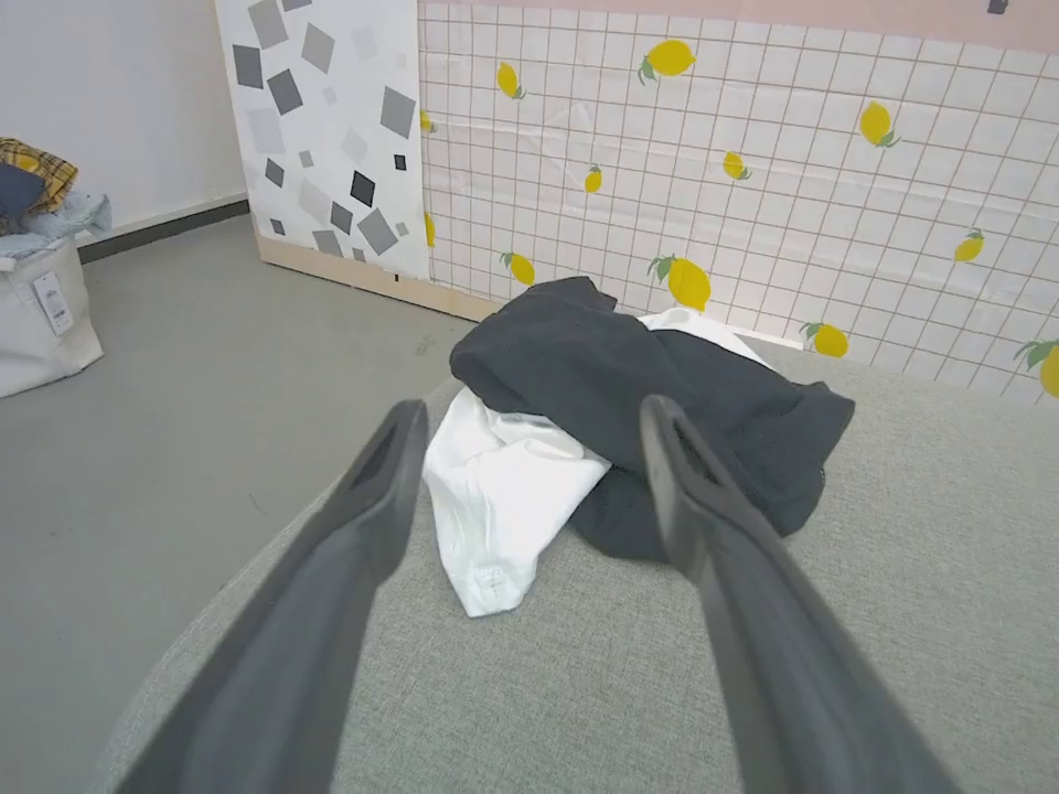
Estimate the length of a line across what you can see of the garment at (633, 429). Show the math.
Physical size: about 12.2 cm
Endpoints: (585, 538), (677, 331)
Apparent size = sqrt((677 - 585)^2 + (538 - 331)^2) = 227 px
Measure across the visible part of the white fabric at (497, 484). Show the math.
Physical size: about 9.8 cm
Endpoints: (443, 567), (542, 417)
Apparent size = sqrt((542 - 443)^2 + (567 - 417)^2) = 180 px
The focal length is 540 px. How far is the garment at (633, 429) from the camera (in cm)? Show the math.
Distance = focal length * physical size / apparent size = 540 * 12.2 / 227 = 29.0 cm
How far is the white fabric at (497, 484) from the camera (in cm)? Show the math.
Distance = focal length * physical size / apparent size = 540 * 9.8 / 180 = 29.4 cm
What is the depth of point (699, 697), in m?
0.222
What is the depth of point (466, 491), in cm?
27.7
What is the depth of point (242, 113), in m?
1.265
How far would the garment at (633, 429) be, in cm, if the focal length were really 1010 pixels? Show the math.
Distance = focal length * physical size / apparent size = 1010 * 12.2 / 227 = 54.3 cm
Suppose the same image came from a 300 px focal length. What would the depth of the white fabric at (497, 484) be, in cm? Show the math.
Distance = focal length * physical size / apparent size = 300 * 9.8 / 180 = 16.3 cm
